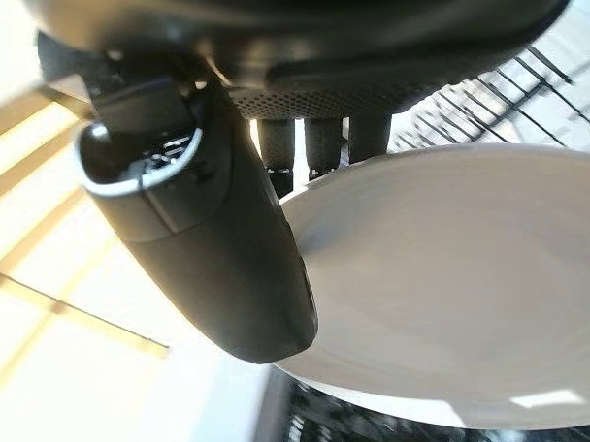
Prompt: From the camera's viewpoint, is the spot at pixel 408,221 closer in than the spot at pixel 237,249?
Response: No.

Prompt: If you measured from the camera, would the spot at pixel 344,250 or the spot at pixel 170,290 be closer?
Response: The spot at pixel 170,290.

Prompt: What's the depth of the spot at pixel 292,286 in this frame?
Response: 8.3 centimeters.

